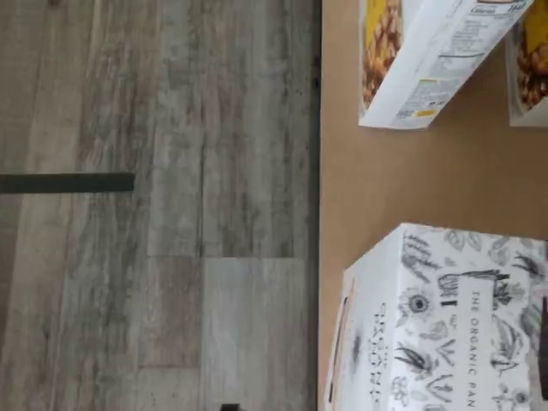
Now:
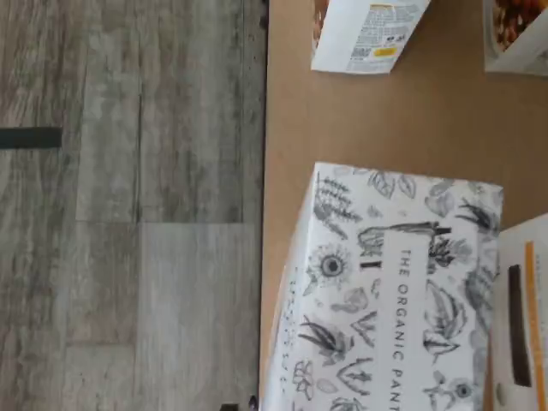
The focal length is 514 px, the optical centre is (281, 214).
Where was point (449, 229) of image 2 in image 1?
[508, 275]
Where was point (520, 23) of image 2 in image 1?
[543, 89]
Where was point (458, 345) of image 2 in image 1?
[517, 363]
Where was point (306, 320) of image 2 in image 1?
[400, 346]
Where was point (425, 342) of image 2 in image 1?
[493, 362]
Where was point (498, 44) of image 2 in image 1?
[523, 105]
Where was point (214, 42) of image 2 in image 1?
[266, 97]
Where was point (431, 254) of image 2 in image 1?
[494, 295]
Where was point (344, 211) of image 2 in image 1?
[426, 261]
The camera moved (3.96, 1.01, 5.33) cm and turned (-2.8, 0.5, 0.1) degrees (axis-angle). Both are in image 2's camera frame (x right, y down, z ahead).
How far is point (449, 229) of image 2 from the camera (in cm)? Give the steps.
Same point in image 1: (508, 275)
Lens distortion: small
Corrected for the turn = (508, 275) rotated by (2.8, -0.5, -0.1) degrees = (502, 249)
Disparity in x = 502 − 449 = 53 px
Pixels from centre = 502 − 281 = 221 px
Depth = (focal length × move right − pixels from centre × move ahead) / disparity = (514 × 3.96 − 221 × 5.33) / 53 = (2035.44 − 1177.93) / 53 = 857.51 / 53 = 16.2 cm
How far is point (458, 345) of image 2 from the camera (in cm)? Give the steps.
Same point in image 1: (517, 363)
Lens distortion: small
Corrected for the turn = (517, 363) rotated by (2.8, -0.5, -0.1) degrees = (509, 335)
Disparity in x = 509 − 458 = 51 px
Pixels from centre = 509 − 281 = 228 px
Depth = (focal length × move right − pixels from centre × move ahead) / disparity = (514 × 3.96 − 228 × 5.33) / 51 = (2035.44 − 1215.24) / 51 = 820.2 / 51 = 16.1 cm
